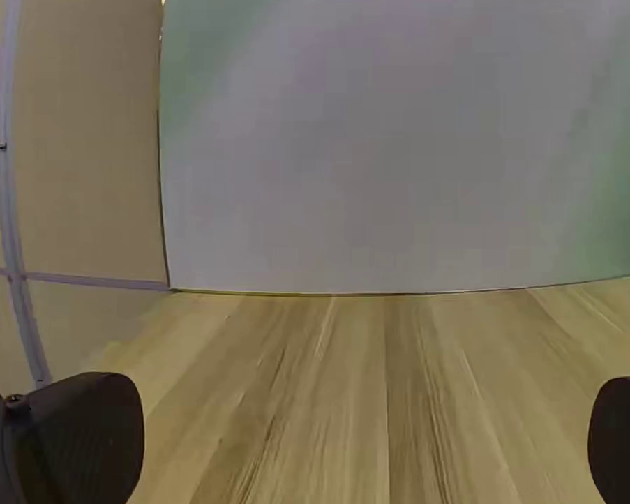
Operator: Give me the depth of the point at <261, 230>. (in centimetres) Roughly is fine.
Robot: About 61 cm
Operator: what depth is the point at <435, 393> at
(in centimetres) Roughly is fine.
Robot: About 36 cm
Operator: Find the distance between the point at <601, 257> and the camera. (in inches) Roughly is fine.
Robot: About 22 in
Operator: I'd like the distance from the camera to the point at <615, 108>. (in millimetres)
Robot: About 483 mm
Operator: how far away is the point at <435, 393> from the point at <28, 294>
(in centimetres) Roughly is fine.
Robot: About 81 cm
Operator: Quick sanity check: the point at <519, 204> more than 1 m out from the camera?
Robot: No
